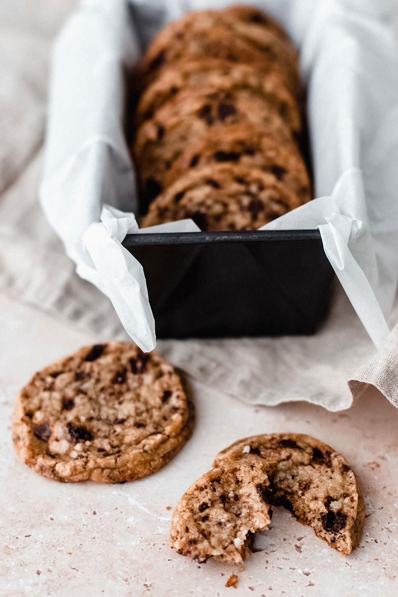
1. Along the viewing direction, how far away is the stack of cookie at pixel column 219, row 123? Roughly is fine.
Around 18 in.
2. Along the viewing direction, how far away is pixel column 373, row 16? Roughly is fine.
Around 21 in.
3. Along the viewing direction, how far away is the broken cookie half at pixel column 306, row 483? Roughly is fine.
Around 14 in.
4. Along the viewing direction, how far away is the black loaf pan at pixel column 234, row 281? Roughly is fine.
Around 16 in.
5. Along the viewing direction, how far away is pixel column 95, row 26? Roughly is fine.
Around 21 in.
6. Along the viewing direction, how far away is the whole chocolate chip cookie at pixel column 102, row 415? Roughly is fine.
Around 15 in.
